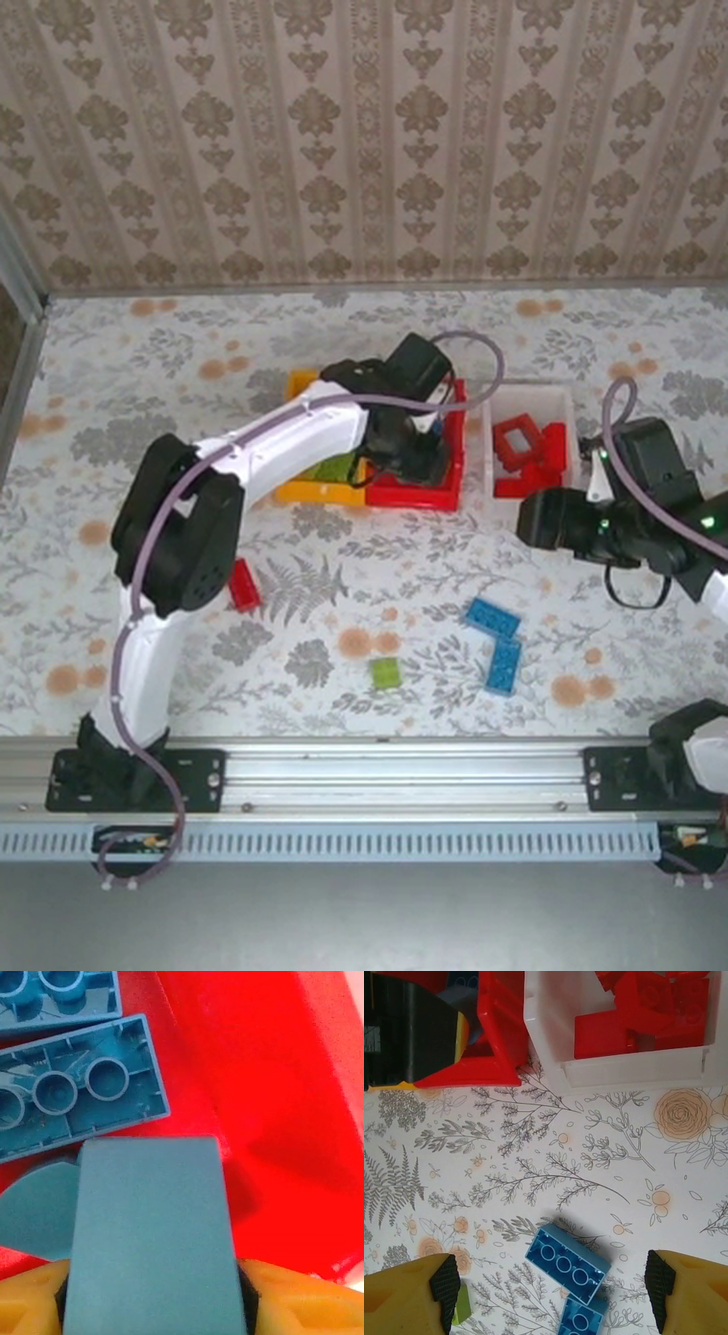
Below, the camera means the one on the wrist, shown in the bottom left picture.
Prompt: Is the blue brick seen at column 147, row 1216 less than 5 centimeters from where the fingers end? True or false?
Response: true

